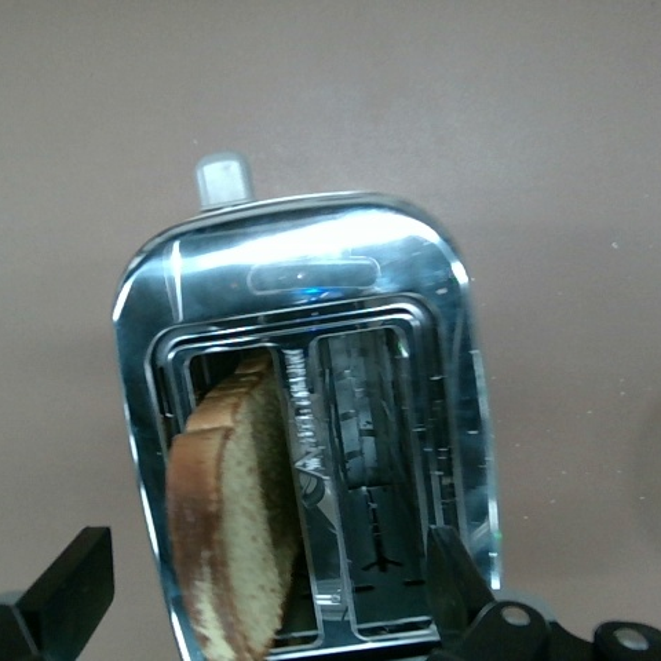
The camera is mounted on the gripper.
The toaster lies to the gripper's right.
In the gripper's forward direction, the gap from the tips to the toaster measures 5 centimeters.
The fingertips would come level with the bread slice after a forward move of 4 centimeters.
